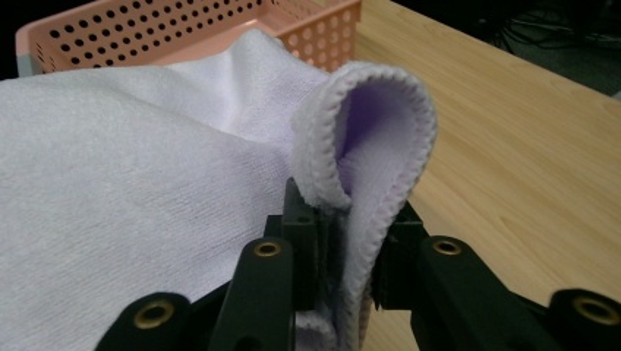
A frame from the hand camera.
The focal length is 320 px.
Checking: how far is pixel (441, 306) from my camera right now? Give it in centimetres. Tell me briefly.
In camera coordinates, pixel (441, 306) has a depth of 5.8 cm.
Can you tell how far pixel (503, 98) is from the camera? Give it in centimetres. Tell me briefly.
In camera coordinates, pixel (503, 98) has a depth of 31.0 cm.
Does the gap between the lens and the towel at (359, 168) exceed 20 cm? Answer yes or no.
No
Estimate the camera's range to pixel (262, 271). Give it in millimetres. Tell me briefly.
The distance between the lens and pixel (262, 271) is 62 mm.
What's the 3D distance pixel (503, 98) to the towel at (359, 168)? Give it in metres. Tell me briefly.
The distance separating pixel (503, 98) and the towel at (359, 168) is roughly 0.295 m.
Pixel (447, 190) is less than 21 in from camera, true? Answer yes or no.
Yes
